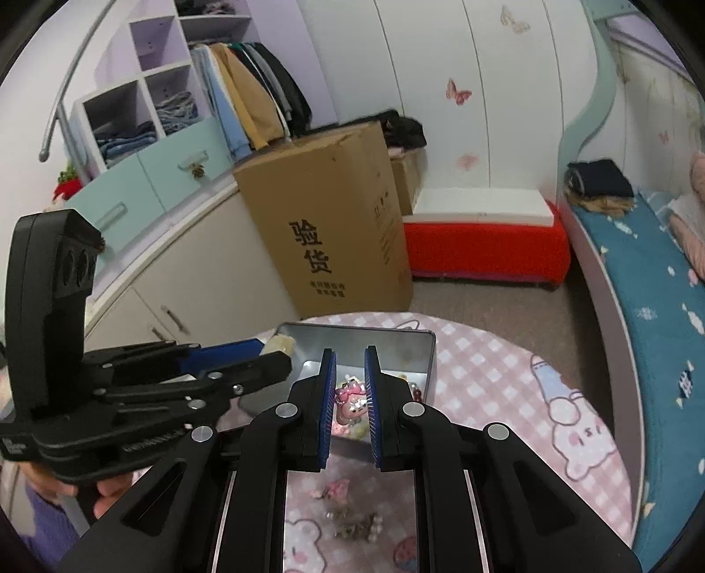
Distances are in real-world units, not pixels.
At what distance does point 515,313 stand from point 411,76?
1198 mm

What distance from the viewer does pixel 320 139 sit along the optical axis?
0.756 metres

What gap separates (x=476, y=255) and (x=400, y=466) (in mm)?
1195

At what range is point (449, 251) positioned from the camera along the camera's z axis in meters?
1.142

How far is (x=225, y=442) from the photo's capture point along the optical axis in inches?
2.65

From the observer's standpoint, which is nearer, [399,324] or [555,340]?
[399,324]

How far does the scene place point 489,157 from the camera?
108.6 centimetres

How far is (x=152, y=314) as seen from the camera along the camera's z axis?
2.083ft

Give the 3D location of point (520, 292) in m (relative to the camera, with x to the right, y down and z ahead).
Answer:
(0.841, -0.005, 1.135)

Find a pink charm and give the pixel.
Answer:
(351,399)

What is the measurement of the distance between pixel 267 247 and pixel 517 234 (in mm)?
1018

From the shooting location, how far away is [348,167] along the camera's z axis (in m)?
0.676

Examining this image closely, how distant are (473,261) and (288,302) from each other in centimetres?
85.0

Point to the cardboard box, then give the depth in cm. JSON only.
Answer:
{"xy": [326, 229], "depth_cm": 85.2}

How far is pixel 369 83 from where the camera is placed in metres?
1.029

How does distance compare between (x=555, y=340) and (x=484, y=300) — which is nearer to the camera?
(x=555, y=340)

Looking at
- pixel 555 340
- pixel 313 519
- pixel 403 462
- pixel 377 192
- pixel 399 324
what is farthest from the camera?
pixel 555 340

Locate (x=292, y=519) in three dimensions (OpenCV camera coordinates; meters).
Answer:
(-0.046, 0.191, 0.169)

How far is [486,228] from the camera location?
1001 mm
